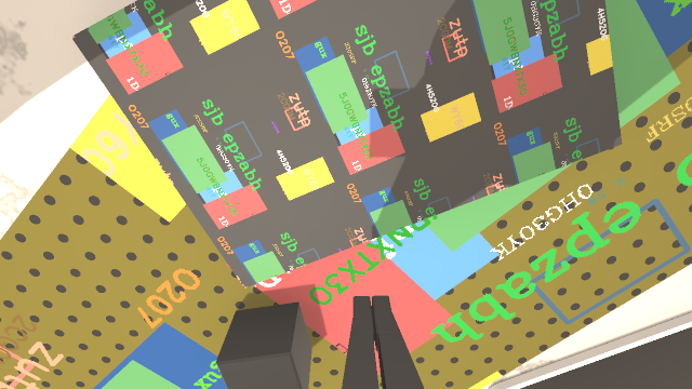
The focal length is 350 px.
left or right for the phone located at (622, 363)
right
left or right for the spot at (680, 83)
right
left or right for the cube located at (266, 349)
left
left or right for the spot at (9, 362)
left
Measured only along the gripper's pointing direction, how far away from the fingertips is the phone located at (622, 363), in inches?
1.6 in
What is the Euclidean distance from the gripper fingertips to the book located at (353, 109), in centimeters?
7.9 cm
